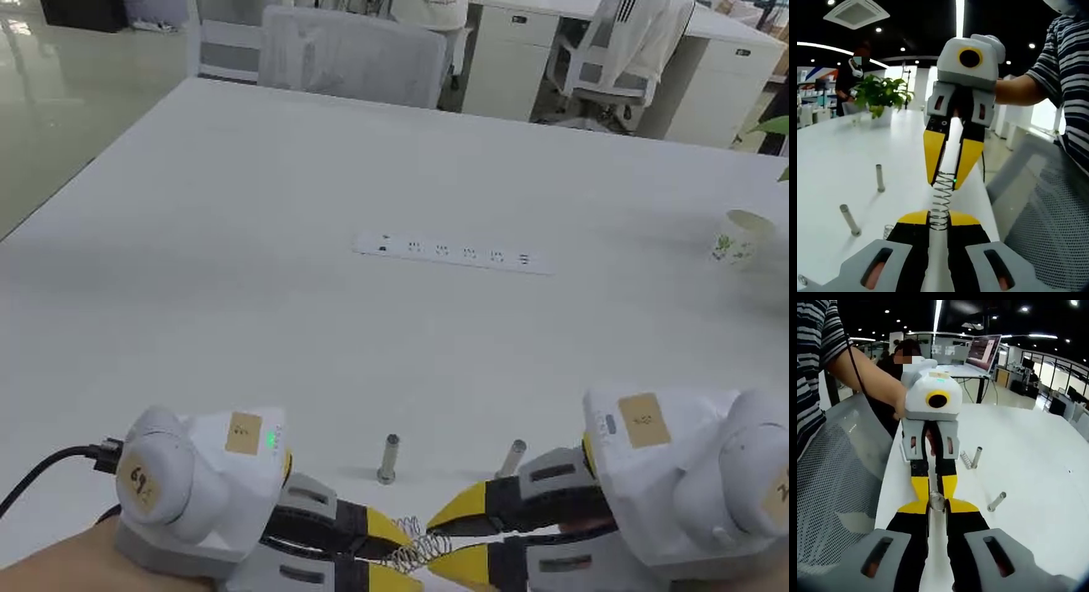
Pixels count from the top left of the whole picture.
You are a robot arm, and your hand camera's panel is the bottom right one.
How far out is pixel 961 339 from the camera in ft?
13.476

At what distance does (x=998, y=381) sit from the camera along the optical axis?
4503mm

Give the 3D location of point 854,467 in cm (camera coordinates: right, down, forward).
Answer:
(-18.8, 4.7, 22.9)

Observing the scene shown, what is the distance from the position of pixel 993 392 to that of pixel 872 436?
14.028 ft

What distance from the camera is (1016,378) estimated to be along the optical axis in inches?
156.61

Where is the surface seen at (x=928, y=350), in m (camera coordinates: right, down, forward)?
(-0.560, -4.110, 4.450)

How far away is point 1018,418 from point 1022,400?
13.469ft

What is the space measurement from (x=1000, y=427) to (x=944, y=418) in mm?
369

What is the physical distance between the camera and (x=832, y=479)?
6.67 inches

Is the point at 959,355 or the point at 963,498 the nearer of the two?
the point at 963,498

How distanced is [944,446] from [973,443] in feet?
0.742

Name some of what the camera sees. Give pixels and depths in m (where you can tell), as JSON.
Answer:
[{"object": "metal pin", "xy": [935, 499]}, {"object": "upright pin", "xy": [977, 457], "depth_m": 0.283}, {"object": "loose spring", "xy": [965, 459], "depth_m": 0.323}, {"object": "mesh chair", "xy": [832, 483]}]

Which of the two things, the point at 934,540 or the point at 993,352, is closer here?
the point at 934,540

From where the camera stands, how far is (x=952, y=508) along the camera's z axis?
93 mm

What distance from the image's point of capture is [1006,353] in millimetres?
4132

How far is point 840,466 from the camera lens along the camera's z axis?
195 millimetres

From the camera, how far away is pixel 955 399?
148 mm

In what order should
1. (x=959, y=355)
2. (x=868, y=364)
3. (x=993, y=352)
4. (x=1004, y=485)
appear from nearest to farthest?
(x=868, y=364)
(x=1004, y=485)
(x=993, y=352)
(x=959, y=355)
